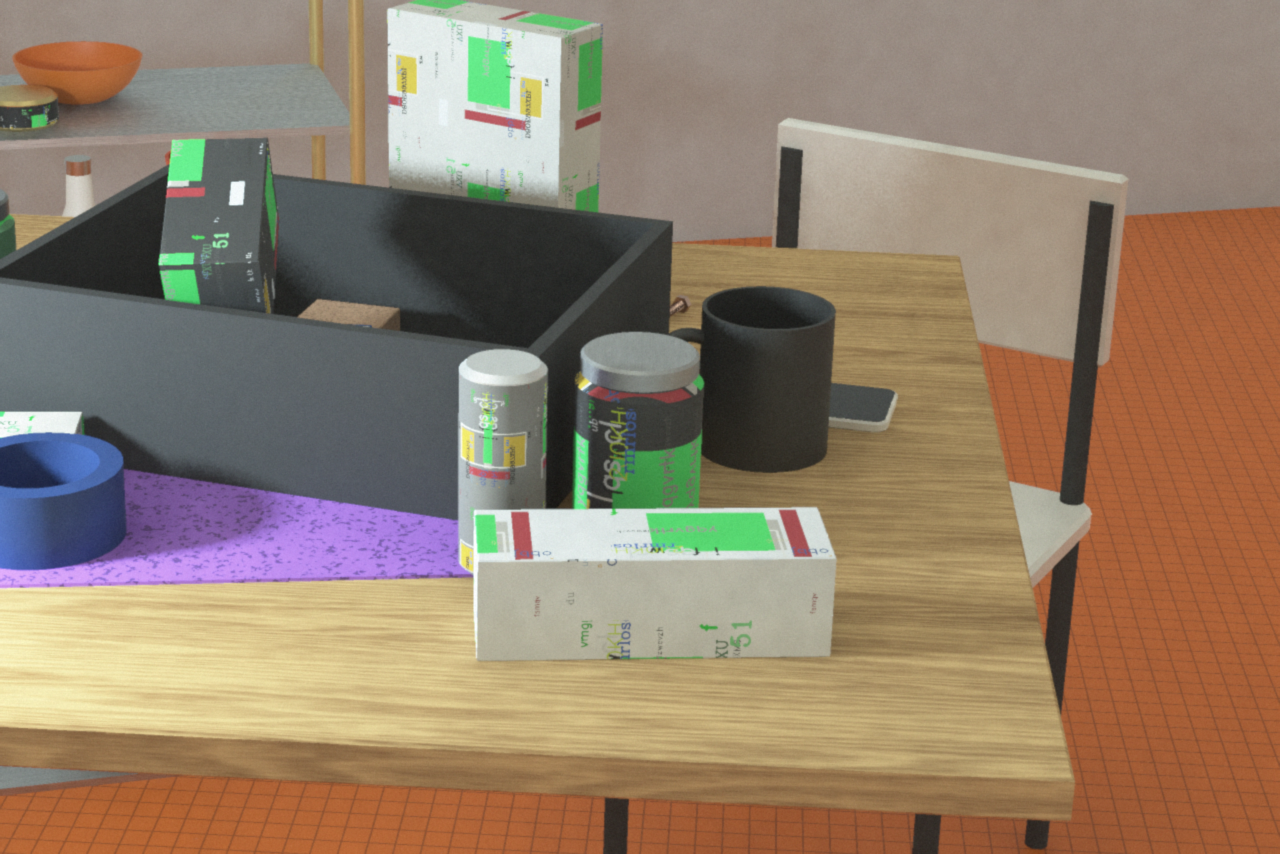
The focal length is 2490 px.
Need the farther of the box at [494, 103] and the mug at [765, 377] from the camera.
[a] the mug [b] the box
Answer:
b
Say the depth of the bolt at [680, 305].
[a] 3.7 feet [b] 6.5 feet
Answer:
b
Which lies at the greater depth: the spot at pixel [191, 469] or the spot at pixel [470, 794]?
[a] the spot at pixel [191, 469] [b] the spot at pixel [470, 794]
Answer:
b
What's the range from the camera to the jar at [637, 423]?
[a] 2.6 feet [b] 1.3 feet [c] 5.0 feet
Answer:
c
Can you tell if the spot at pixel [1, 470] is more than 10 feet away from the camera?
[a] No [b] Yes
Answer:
a
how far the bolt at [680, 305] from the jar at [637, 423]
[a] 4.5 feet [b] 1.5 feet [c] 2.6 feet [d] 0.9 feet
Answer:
b
